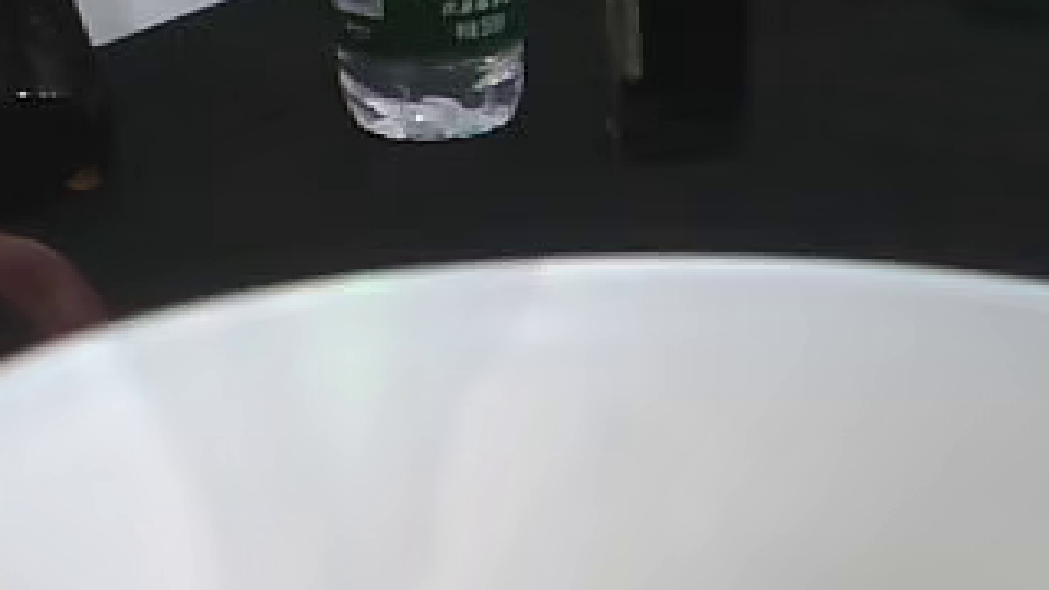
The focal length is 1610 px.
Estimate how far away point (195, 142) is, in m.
0.48
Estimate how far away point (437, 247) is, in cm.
41.2
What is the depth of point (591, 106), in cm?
50.8
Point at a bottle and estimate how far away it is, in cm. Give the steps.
Position in the image: (431, 24)
Opposite edges: (340, 58), (522, 37)
Apparent size = √((522 - 340)² + (58 - 37)²) = 183 px
Actual size ≈ 5.4 cm
Depth = focal length · actual size / apparent size = 1610 · 5.4 / 183 = 47.5 cm
